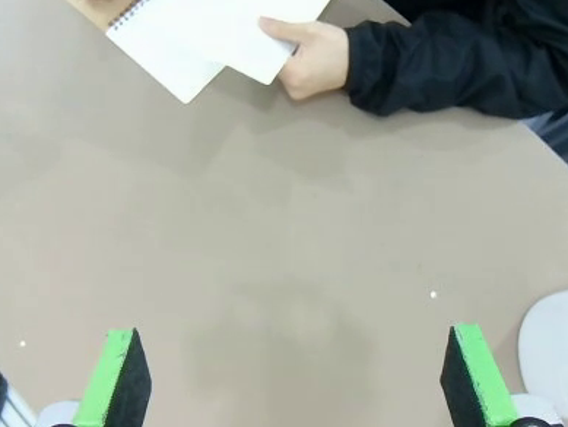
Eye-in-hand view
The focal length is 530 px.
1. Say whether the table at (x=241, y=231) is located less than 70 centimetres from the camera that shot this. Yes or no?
Yes
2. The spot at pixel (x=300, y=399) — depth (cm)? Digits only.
49.1
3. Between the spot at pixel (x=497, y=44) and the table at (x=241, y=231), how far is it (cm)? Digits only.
32.6
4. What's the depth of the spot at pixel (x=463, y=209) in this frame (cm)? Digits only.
52.8
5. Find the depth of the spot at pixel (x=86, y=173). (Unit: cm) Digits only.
54.2
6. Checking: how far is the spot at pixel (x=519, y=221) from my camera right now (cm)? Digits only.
52.4
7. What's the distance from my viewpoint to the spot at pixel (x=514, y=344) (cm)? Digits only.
49.6
